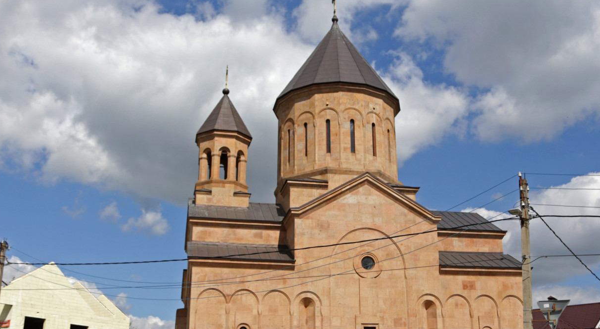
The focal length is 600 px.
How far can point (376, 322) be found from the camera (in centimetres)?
2174

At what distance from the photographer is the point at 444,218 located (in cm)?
2739

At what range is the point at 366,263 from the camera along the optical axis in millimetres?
22676

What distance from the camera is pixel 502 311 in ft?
77.1

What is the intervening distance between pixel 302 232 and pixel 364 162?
16.1ft

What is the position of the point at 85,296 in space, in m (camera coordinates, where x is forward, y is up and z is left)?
(35.93, -7.86, 12.74)

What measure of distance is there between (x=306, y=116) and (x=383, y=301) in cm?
899

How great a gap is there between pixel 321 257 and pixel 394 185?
5.42m

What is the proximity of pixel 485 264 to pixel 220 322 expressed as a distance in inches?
428

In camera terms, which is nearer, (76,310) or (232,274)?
(232,274)

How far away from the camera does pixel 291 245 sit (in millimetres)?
22984

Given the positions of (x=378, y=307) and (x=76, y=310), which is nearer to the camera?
(x=378, y=307)

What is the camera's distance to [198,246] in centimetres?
2286

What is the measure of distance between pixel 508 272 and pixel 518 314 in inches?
69.0

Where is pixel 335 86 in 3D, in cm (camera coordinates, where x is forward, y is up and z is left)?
(2631, 343, -158)

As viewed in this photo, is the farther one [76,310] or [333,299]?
[76,310]

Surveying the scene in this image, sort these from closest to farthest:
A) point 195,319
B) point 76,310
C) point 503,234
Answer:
point 195,319
point 503,234
point 76,310

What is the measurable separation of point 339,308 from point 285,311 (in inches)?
79.1

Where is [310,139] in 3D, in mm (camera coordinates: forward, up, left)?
(26348, 1081, -468)

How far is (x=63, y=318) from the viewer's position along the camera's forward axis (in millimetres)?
33892

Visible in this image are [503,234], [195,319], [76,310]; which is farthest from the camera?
[76,310]

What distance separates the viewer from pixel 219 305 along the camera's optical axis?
70.3ft

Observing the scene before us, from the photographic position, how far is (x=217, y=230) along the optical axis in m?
23.9
